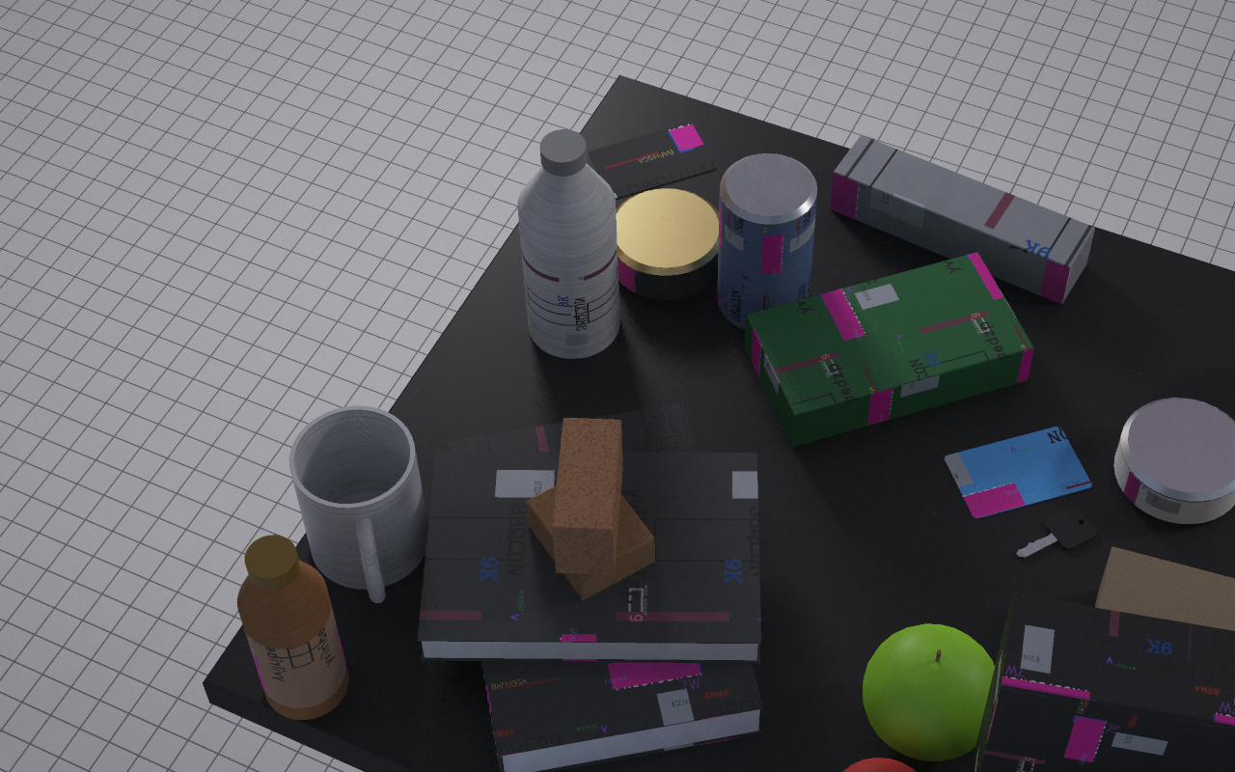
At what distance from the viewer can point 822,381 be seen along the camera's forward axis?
138.7 cm

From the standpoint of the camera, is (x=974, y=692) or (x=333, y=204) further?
(x=333, y=204)

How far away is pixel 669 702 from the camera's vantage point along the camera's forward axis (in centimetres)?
124.5

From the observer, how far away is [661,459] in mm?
1327

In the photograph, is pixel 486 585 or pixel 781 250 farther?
pixel 781 250

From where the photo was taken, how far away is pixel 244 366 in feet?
7.903

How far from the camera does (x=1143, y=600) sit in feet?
4.132

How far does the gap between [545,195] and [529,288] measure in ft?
0.303

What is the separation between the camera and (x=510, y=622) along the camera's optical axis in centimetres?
125.4

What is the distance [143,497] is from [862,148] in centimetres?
109.8

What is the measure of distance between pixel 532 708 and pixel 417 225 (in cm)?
136.9

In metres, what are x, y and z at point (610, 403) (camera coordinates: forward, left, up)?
(1.428, 0.005, -0.012)

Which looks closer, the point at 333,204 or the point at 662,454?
the point at 662,454

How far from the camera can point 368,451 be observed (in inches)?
53.02

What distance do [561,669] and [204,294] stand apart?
4.377 ft

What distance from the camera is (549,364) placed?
57.11 inches

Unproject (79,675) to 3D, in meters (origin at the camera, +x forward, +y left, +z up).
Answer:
(2.158, 0.566, -0.304)
